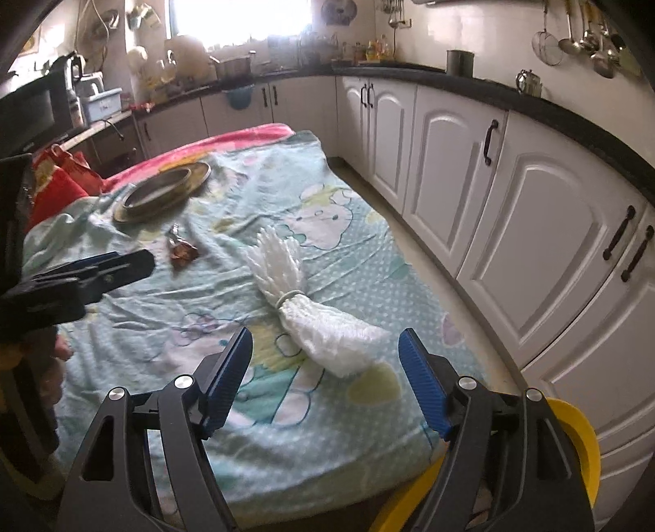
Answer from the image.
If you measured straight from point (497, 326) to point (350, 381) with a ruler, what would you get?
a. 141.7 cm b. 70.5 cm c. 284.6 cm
b
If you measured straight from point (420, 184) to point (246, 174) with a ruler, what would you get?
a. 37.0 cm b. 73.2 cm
b
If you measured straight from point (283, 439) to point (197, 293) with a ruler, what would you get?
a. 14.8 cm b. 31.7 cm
a
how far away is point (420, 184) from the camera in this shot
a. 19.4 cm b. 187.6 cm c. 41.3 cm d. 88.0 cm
d
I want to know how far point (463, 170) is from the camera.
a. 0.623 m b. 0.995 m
a
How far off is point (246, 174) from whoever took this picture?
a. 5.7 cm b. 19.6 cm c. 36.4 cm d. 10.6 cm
c
